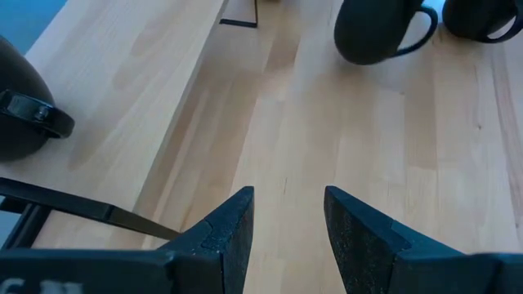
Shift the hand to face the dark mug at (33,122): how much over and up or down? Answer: Adjust 183 mm to the left and 8 mm up.
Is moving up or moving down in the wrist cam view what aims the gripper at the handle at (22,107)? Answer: Up, in the image.
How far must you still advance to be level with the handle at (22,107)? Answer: 95 mm ahead.
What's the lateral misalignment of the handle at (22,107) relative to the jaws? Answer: Around 188 mm to the left.
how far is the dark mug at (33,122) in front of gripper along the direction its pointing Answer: 95 mm more.
